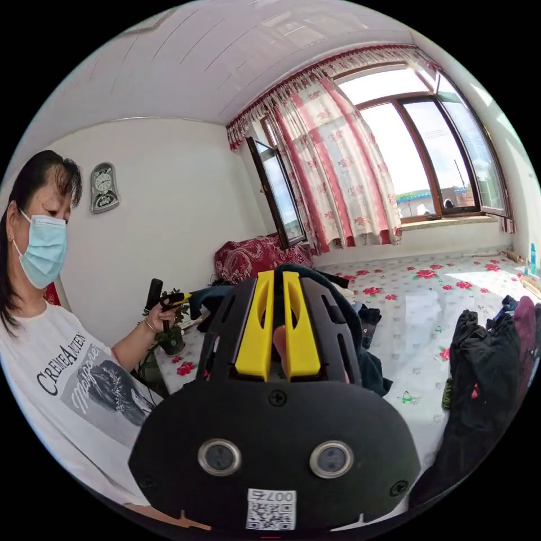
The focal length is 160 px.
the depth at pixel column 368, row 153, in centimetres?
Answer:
128.2 centimetres
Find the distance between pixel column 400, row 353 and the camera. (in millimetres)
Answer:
571 millimetres
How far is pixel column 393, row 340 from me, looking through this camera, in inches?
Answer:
26.4 inches
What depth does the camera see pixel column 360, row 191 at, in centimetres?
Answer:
153.9 centimetres
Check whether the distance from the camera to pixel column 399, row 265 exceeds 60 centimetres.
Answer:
yep
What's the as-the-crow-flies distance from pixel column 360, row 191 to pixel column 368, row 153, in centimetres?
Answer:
48.7 centimetres
